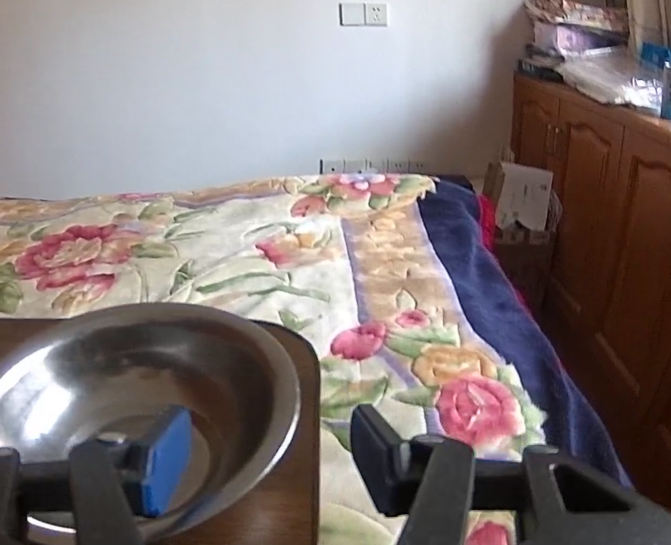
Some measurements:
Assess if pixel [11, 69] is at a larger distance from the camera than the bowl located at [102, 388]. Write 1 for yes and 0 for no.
1

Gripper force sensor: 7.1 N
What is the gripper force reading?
7.1 N

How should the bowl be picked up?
Grip it gently by the rim and keep it level as you lift.

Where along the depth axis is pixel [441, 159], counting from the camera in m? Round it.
2.0

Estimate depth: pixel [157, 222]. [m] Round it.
1.1

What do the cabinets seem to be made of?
Brown wood

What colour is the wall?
White or pale grey

